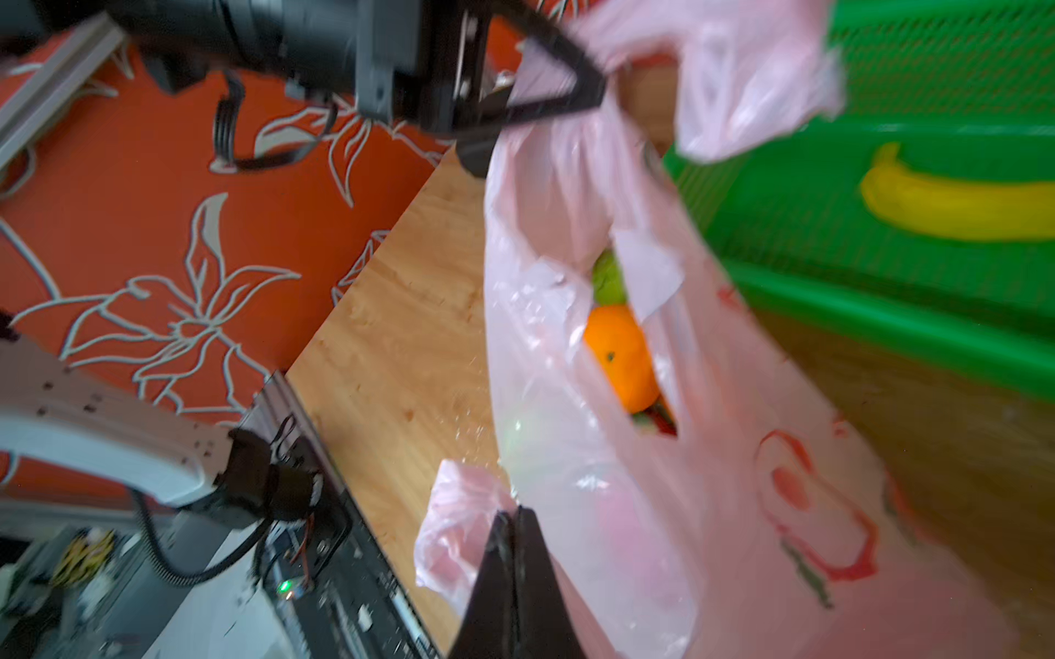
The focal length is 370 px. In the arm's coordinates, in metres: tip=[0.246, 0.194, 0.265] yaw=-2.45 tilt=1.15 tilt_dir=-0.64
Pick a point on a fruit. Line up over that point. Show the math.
Fruit: at (928, 204)
Going straight down, the gripper lands at: (681, 585)
Error right in the picture ~ 0.241 m
Error up in the picture ~ 0.222 m
Picture right, in the arm's axes = (cos(yaw), sin(yaw)) = (cos(-2.45), sin(-2.45)) = (-0.770, -0.638)
Picture up, in the arm's axes = (-sin(yaw), cos(yaw)) = (0.638, -0.770)
Move = error right * picture right + error up * picture up = 0.241 * (-0.770, -0.638) + 0.222 * (0.638, -0.770) = (-0.044, -0.325) m
Goal = tip + move = (0.246, 0.194) + (-0.044, -0.325) = (0.202, -0.131) m
Length of the move = sqrt((-0.044)**2 + (-0.325)**2) = 0.328 m
Lined up before the move (within 0.02 m)? 0.328 >= 0.02, so no
